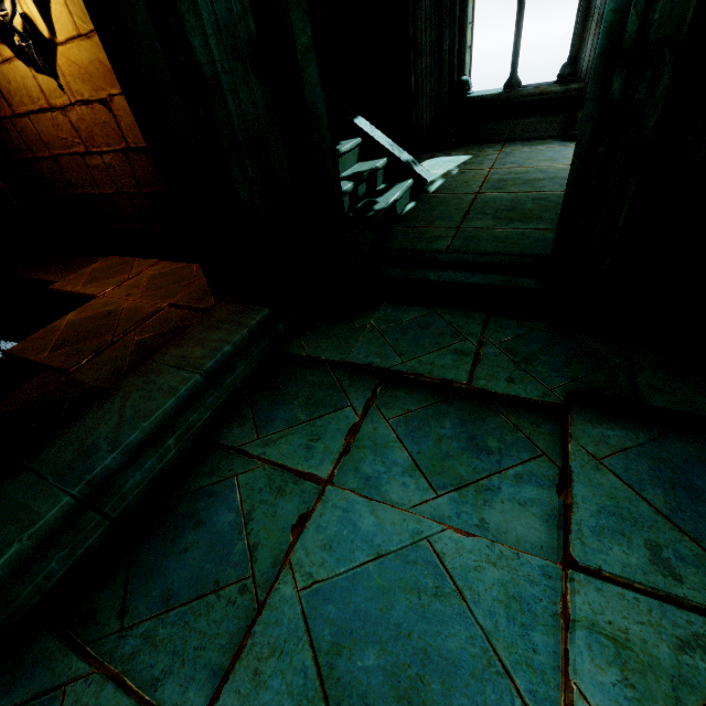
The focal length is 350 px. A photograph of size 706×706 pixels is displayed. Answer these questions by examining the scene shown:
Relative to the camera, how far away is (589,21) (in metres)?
4.94

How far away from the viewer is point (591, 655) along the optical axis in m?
1.07

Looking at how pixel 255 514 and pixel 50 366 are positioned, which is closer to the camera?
pixel 255 514

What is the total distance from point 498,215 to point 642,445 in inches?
108

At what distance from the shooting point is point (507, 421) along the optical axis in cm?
184

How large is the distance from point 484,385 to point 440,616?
1.16m

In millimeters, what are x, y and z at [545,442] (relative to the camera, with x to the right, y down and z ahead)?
(936, 437, 1717)

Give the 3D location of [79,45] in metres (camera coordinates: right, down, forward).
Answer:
(-2.16, -2.43, 2.79)

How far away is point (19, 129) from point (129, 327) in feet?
9.07

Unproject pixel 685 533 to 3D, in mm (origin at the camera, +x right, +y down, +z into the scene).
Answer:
(1209, 656, 1283)

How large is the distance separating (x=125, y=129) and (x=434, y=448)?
12.1ft

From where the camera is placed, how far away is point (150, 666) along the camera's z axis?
4.12ft

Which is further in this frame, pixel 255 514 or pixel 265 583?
pixel 255 514

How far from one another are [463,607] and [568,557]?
426mm

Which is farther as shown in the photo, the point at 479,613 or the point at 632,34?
the point at 632,34

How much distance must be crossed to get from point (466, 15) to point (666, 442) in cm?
693

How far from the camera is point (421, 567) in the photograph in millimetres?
1351

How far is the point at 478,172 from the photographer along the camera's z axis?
4914 millimetres

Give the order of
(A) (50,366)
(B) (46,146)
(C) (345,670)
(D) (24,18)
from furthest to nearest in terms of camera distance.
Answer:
(B) (46,146) > (D) (24,18) > (A) (50,366) > (C) (345,670)

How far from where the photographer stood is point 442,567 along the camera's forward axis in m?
1.34

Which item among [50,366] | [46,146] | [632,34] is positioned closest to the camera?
[632,34]

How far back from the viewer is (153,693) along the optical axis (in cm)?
120

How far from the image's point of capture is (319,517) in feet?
5.11
